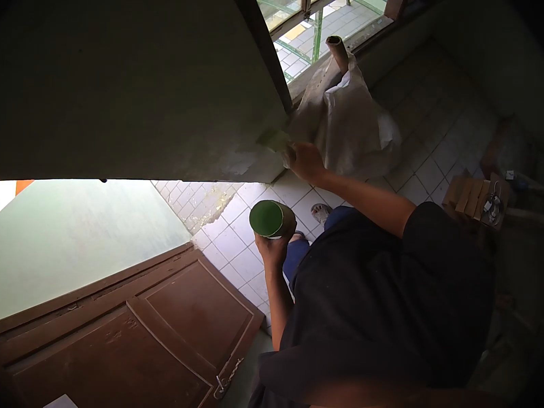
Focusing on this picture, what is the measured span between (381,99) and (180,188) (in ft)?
6.15

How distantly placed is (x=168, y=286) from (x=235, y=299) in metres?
0.55

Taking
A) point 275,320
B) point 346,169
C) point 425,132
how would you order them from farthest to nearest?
point 425,132 → point 346,169 → point 275,320

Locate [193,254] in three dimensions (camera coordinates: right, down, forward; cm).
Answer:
(-61.4, 39.7, 153.0)

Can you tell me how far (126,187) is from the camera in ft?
4.88

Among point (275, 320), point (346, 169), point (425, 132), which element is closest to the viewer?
point (275, 320)

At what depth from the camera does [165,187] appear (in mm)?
1878

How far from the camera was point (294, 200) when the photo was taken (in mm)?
1405

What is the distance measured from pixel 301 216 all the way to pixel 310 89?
0.95m

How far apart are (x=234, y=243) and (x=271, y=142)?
1.12 m

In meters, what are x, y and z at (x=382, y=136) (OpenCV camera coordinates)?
(0.519, -0.313, 0.842)

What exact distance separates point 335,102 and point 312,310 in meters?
0.62

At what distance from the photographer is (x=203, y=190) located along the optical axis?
5.813 feet

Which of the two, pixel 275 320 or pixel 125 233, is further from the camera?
pixel 125 233

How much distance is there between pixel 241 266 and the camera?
1.57 m

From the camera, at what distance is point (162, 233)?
153.2cm

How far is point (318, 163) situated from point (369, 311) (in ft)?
1.18

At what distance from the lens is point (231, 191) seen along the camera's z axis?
5.556ft

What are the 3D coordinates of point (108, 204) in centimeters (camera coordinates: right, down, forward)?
(-121.9, 0.0, 121.5)

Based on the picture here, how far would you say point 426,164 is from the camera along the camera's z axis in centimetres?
117.4

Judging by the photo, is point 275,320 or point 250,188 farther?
point 250,188

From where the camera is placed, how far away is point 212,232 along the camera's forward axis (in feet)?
5.24
